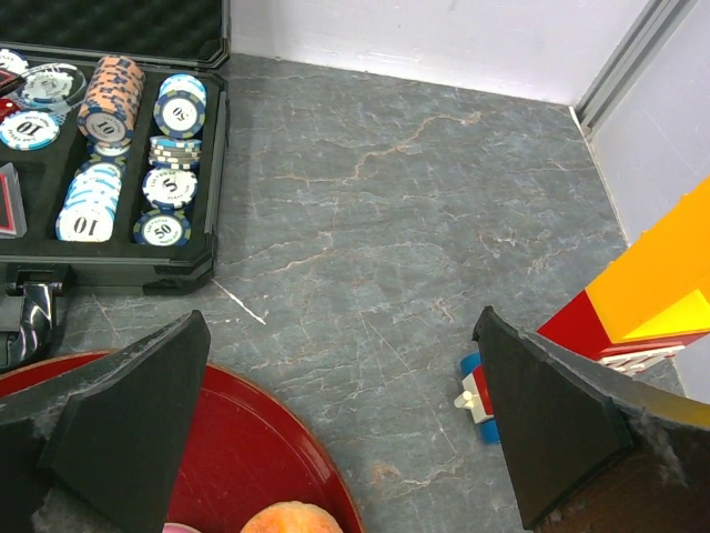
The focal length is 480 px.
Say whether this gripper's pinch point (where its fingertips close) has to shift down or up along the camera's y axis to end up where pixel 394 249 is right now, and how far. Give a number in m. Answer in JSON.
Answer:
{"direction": "up", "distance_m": 0.032}

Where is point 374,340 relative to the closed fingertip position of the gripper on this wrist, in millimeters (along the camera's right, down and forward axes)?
(19, 40, 222)

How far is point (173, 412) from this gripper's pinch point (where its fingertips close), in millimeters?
55

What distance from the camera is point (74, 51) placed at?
1.345 feet

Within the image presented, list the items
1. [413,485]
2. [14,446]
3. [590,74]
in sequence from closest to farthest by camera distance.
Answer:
1. [14,446]
2. [413,485]
3. [590,74]

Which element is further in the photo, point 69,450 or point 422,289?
point 422,289

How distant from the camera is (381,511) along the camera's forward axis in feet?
1.004

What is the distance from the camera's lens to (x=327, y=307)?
1.246ft

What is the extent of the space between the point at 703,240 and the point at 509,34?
1.469ft

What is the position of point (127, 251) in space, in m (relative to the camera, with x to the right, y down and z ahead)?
(-0.153, -0.010, 0.317)

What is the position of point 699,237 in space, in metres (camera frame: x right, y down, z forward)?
(0.134, -0.011, 0.187)

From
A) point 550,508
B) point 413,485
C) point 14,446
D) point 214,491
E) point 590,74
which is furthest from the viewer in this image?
point 590,74

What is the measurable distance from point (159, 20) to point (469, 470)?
451 mm

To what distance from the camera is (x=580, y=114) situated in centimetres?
62.2

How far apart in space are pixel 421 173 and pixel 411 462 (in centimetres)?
27.6

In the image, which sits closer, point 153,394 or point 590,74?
point 153,394

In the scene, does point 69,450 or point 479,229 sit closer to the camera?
point 69,450

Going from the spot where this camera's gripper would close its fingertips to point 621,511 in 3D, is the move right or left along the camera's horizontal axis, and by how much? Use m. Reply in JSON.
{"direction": "right", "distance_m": 0.045}

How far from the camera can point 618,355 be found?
0.252m

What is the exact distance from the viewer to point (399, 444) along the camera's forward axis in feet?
1.086

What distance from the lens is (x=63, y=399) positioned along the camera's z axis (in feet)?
0.260

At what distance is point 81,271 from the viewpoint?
316 millimetres

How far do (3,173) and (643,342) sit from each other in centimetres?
41.9

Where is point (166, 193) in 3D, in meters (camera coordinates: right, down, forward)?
(-0.140, -0.054, 0.354)

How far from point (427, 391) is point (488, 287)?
0.381ft

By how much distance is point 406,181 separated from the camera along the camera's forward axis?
1.547 feet

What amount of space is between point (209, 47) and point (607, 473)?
1.508 ft
